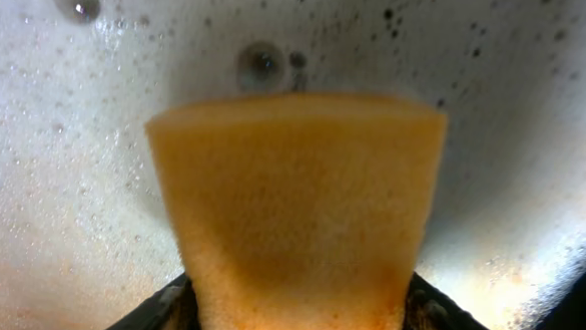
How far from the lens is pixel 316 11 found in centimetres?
6.8

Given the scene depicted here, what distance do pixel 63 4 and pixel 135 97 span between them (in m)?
0.02

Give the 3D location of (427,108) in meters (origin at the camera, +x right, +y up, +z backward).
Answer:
(0.030, 0.013, -0.073)

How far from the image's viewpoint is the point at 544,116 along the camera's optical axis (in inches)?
2.98

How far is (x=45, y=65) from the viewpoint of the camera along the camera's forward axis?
73 mm

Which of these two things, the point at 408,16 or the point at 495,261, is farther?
the point at 495,261

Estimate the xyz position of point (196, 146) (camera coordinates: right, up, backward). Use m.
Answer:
(-0.019, 0.004, -0.066)

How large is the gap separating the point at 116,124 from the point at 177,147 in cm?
2.3

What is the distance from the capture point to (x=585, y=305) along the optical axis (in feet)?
0.33

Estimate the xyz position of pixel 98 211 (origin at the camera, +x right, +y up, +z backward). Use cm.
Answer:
(-5.3, -1.3, -8.9)

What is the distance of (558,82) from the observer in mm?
72

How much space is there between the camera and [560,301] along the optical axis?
100 millimetres

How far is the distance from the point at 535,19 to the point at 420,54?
2.5cm

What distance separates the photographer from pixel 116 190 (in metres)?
0.09

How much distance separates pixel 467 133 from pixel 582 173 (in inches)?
1.31

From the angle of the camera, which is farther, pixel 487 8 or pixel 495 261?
pixel 495 261

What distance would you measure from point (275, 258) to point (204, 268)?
0.055 feet

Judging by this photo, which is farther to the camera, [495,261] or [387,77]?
[495,261]

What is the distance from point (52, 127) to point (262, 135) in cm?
5.4

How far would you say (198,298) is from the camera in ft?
0.26

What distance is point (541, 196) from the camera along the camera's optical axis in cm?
8.4
